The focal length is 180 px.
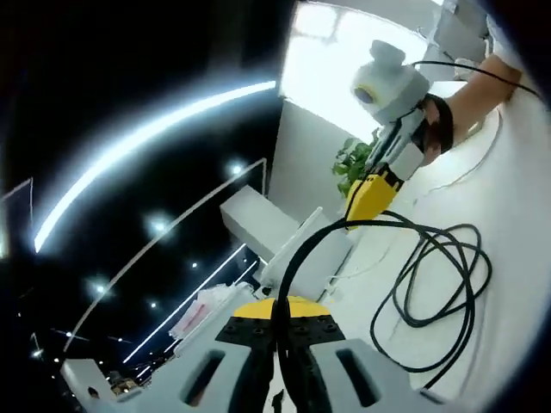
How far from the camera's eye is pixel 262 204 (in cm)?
339.7

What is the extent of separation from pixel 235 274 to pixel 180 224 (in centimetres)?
277.0

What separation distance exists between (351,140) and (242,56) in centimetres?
218.0

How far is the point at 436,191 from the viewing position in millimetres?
279

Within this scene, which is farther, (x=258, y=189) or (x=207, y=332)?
(x=258, y=189)

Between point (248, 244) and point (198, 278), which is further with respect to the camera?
point (198, 278)

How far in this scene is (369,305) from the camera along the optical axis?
27.1 centimetres

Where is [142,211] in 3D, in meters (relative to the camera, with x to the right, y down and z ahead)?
(-2.036, 0.025, 2.078)

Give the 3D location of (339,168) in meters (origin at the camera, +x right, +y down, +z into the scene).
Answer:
(0.289, -0.207, 0.863)

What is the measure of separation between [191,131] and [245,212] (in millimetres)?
1715

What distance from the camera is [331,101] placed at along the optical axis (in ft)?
7.48

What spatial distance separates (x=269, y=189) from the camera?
16.101ft

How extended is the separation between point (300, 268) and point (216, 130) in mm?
2440

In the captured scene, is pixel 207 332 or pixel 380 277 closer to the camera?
pixel 380 277

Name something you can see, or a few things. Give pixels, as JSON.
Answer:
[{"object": "black cable", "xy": [430, 292]}]

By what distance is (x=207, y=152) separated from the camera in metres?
2.52

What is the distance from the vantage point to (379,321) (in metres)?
0.20

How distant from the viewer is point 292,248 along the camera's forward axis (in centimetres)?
69.7
